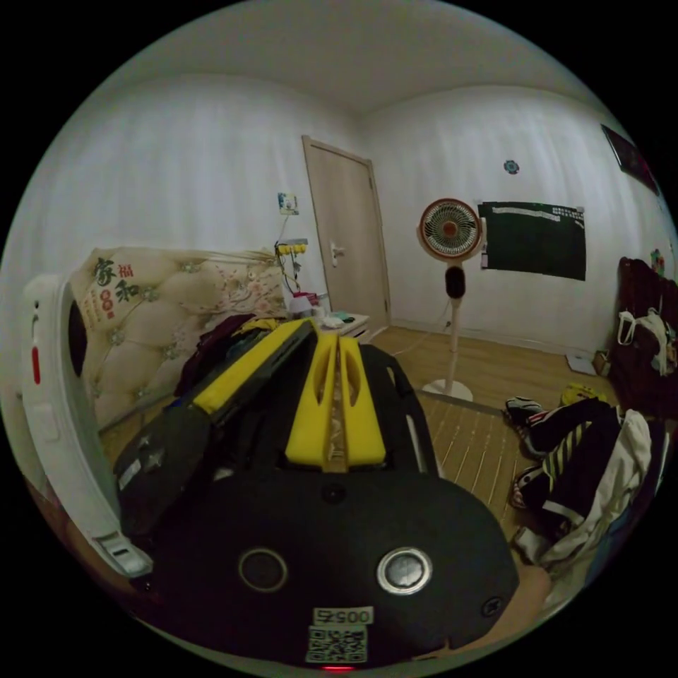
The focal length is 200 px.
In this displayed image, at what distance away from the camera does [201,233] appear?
109.7 centimetres

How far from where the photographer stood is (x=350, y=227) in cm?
223.5

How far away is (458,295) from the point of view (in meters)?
1.116

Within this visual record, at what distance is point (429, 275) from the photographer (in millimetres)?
2570

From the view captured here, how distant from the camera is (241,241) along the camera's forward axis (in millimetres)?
1357

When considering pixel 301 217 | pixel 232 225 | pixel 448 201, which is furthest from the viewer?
pixel 301 217

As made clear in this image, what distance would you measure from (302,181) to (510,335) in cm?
316.0

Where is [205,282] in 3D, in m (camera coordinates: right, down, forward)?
(-0.937, -0.412, 1.145)

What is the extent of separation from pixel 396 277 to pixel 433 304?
0.701 metres

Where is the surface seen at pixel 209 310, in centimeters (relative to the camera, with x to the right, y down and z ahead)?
(-91.4, -21.7, 118.4)

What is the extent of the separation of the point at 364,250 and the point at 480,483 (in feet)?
8.751

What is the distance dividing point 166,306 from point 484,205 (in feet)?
10.804

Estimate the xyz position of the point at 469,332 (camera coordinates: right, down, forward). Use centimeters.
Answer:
(186.1, -13.7, 251.4)

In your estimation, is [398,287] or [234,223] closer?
[234,223]

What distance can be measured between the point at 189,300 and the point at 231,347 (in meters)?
0.564

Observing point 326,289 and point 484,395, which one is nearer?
point 484,395

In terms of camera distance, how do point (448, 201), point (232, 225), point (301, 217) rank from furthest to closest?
point (301, 217), point (232, 225), point (448, 201)

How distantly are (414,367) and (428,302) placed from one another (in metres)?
1.202

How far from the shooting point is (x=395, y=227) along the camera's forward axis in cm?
256.8

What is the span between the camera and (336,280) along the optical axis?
222.3cm

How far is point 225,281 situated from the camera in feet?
4.093

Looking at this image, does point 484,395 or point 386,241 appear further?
point 386,241

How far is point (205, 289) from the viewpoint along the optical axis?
114.7 centimetres
